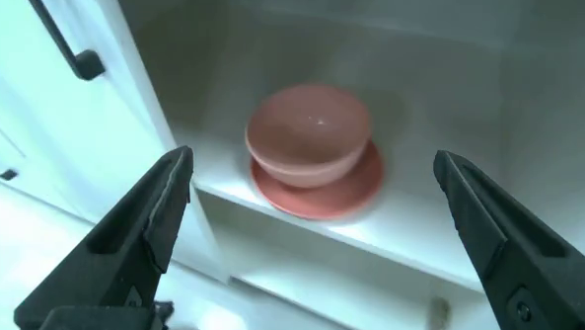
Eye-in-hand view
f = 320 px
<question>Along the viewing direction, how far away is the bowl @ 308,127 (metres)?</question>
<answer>Somewhere near 0.436 metres.</answer>
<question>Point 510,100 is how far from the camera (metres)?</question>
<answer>Looks like 0.487 metres.</answer>
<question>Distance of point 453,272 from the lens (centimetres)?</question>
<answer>Around 34.4 centimetres.</answer>
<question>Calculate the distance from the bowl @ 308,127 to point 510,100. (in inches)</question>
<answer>That's roughly 12.5 inches.</answer>
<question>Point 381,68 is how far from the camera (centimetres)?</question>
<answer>Maybe 59.7 centimetres.</answer>
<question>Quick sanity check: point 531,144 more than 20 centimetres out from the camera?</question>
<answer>yes</answer>
